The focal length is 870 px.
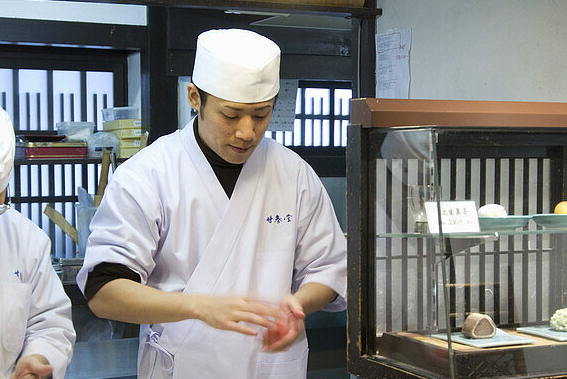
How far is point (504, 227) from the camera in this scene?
1.92 metres

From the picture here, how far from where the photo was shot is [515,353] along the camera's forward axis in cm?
177

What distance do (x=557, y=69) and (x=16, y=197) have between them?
377 centimetres

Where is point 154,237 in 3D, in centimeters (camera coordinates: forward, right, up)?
(258, -38, -14)

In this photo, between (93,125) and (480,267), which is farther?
(93,125)

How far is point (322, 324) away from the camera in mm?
4843

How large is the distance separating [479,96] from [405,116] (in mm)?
1846

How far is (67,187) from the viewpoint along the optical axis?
5.98 metres

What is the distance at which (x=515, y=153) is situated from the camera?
2.02 m

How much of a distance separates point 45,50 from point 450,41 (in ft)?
10.2

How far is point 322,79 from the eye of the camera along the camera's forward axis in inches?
230

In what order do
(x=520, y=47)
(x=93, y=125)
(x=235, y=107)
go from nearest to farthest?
1. (x=235, y=107)
2. (x=520, y=47)
3. (x=93, y=125)

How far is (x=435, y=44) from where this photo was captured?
13.0 feet

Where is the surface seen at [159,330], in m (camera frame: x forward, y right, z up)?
(2.62, -0.37, -0.42)

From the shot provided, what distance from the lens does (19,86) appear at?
5.95 m

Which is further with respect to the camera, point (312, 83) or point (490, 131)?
point (312, 83)

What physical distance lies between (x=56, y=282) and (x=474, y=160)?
4.03 ft

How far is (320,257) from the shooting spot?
2.76 m

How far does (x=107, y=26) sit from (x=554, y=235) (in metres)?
4.33

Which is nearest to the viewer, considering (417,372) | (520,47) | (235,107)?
(417,372)

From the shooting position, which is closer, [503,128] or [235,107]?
[503,128]

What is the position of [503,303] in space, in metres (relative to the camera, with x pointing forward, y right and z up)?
(1.95, 0.50, -0.26)

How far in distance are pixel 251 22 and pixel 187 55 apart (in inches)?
18.8
